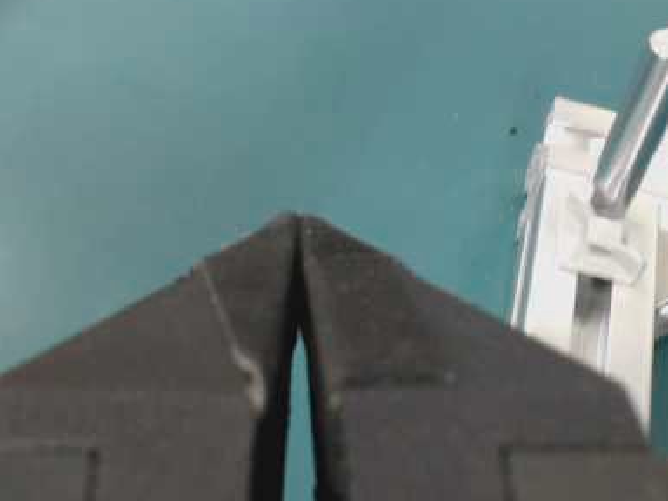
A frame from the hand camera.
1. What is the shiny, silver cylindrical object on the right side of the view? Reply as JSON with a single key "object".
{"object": "metal rod"}
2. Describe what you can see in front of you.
Two dark gripper fingers reach in from the bottom of the view over a plain teal surface. On the right is a white fixture with a shiny metal rod angled above it. The rest of the surface is mostly empty apart from a small dark speck.
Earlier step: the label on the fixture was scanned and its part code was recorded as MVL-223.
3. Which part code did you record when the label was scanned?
MVL-223
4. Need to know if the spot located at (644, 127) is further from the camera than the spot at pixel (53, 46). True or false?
False
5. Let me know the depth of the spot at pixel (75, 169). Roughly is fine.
About 31 centimeters from the camera.
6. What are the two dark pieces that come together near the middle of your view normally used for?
They are used for gripping and holding objects.
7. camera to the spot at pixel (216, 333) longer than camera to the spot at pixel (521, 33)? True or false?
False
